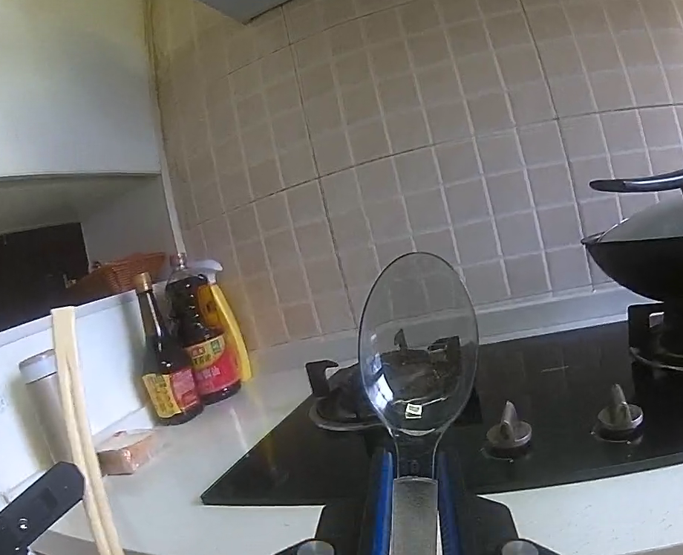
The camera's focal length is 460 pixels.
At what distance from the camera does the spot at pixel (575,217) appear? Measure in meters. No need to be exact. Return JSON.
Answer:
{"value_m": 0.71}
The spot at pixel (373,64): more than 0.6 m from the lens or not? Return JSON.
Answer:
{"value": true}
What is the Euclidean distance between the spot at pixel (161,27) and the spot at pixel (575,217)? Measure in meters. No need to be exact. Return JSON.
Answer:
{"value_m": 1.05}
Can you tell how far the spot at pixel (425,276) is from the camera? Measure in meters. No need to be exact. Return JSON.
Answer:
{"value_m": 0.15}
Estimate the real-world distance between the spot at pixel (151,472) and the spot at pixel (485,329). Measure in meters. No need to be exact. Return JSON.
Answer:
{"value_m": 0.59}
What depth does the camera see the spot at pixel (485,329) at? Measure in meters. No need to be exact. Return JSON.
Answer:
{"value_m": 0.77}
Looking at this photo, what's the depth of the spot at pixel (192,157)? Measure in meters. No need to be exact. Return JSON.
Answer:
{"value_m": 0.98}
